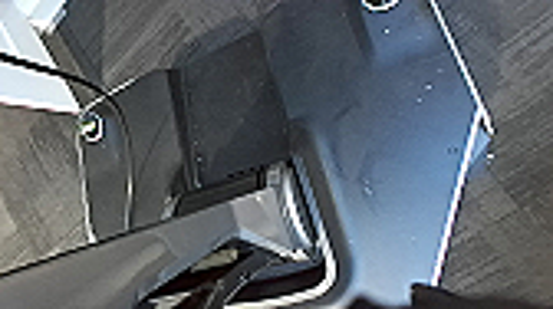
* **deeper object, the spot at [531, 281] vs the spot at [60, 24]:** The spot at [60, 24]
* **the spot at [531, 281] to the spot at [495, 162] dist:** 8.0 inches
* **the spot at [343, 54] range from camera:** 15.2 inches
* **the spot at [478, 228] range from camera:** 19.7 inches
* **camera depth of the spot at [495, 162]:** 19.5 inches
* **estimated depth of the spot at [475, 241]:** 19.7 inches
* **Euclidean the spot at [475, 241]–the spot at [478, 228]:** 0.9 inches
* **the spot at [492, 172] z-depth:** 19.5 inches
